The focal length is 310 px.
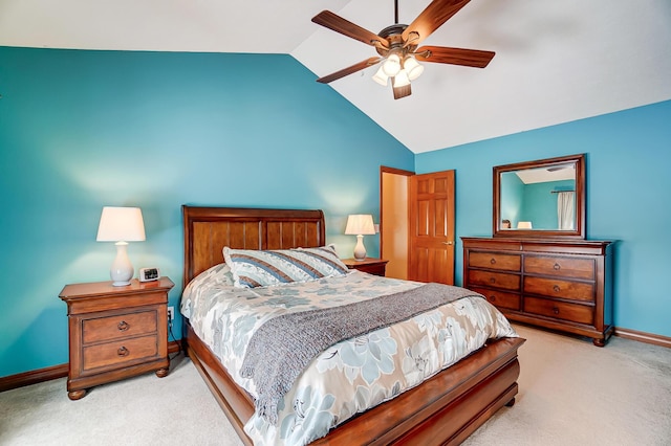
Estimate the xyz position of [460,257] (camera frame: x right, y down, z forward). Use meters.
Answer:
(1.87, 0.51, 4.58)

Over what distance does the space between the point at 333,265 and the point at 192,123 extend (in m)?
1.93

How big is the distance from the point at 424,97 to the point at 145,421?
13.5ft

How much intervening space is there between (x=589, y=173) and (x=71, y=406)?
515 cm

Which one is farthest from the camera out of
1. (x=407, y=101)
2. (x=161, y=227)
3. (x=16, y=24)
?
(x=407, y=101)

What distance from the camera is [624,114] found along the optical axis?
10.7 ft

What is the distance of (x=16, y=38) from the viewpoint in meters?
2.16

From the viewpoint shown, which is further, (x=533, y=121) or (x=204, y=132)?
(x=533, y=121)

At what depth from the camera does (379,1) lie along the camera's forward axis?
2.62 metres

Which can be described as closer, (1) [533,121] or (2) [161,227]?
(2) [161,227]

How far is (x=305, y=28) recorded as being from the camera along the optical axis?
9.80ft

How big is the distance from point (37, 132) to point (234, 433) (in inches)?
102

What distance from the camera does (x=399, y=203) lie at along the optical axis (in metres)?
5.72

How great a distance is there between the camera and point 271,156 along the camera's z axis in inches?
136

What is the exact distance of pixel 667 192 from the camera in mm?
3021

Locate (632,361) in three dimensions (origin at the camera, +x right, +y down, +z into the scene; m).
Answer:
(2.62, 1.22, 2.70)

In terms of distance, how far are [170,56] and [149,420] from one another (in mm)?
2950

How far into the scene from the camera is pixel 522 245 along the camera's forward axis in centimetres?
353

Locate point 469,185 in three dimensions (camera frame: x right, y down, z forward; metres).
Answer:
(1.97, -0.55, 4.53)

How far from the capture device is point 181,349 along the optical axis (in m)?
2.86

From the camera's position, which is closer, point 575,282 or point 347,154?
point 575,282

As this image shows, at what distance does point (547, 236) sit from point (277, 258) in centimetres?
325

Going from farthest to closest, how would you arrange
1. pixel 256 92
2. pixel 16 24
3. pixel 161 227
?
pixel 256 92
pixel 161 227
pixel 16 24
